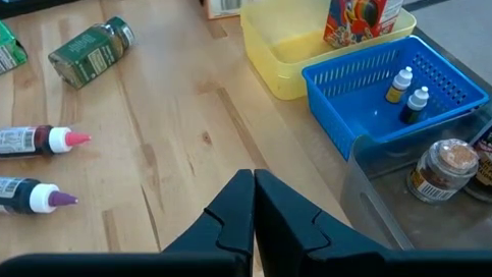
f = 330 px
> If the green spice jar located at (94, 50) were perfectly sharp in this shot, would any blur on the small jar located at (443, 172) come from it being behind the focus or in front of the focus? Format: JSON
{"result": "in front of the focus"}
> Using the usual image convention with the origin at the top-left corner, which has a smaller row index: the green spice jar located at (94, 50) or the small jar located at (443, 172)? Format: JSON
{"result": "the green spice jar"}
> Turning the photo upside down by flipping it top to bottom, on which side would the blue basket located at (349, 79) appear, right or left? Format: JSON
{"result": "right"}
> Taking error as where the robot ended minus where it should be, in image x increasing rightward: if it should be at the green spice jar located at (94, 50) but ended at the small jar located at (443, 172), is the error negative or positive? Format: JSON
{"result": "positive"}
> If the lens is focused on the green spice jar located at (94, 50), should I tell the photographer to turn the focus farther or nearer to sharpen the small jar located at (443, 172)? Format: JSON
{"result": "nearer"}
